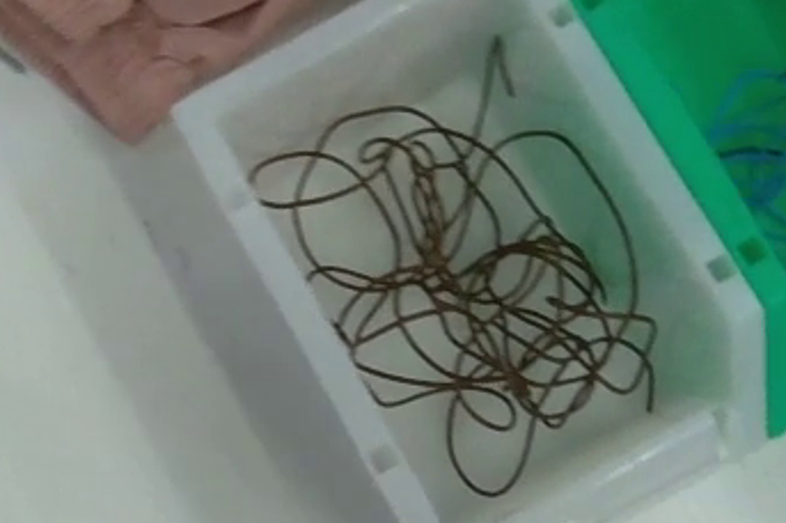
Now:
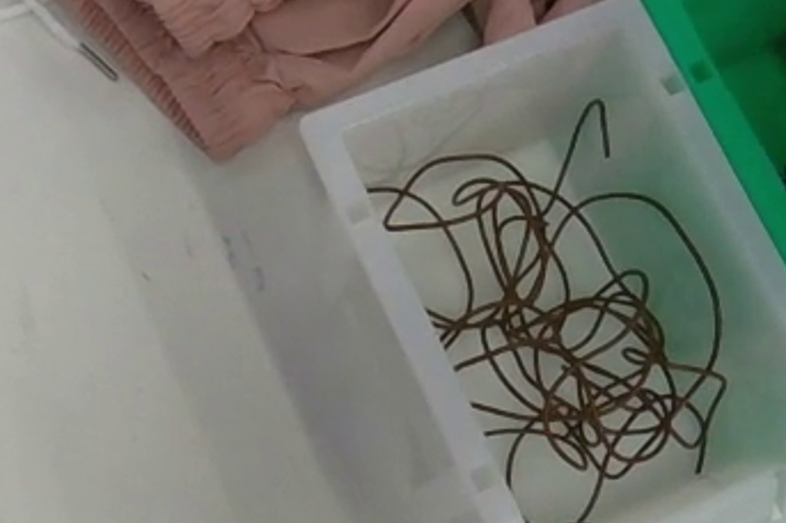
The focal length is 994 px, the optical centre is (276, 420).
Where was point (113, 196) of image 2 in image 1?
[31, 192]
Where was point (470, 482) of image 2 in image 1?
[371, 465]
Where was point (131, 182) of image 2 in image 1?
[48, 175]
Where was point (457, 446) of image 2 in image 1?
[355, 430]
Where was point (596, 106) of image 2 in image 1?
[498, 42]
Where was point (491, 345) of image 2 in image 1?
[408, 308]
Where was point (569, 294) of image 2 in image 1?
[499, 239]
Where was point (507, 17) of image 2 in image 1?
out of view
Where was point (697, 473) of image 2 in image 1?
[648, 412]
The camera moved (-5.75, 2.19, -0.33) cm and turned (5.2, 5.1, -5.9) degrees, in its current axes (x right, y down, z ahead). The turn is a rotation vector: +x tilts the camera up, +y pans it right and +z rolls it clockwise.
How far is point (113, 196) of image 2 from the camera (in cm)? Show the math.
Same point in image 1: (31, 192)
Lens distortion: small
Corrected for the turn = (31, 192) rotated by (-5.2, -5.1, 5.9) degrees = (-39, 252)
Disparity in x = -39 - 113 = -152 px
Pixels from centre = -39 - 276 = -315 px
Depth = (focal length · move right - pixels from centre · move ahead) / disparity = (994 · (-5.75) - (-315) · (-0.33)) / (-152) = (-5715.5 - 103.95) / (-152) = -5819.45 / (-152) = 38.3 cm
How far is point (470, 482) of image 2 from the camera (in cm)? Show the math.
Same point in image 1: (371, 465)
Lens distortion: small
Corrected for the turn = (371, 465) rotated by (-5.2, -5.1, 5.9) degrees = (273, 561)
Disparity in x = 273 - 470 = -197 px
Pixels from centre = 273 - 276 = -3 px
Depth = (focal length · move right - pixels from centre · move ahead) / disparity = (994 · (-5.75) - (-3) · (-0.33)) / (-197) = (-5715.5 - 0.99) / (-197) = -5716.49 / (-197) = 29.0 cm
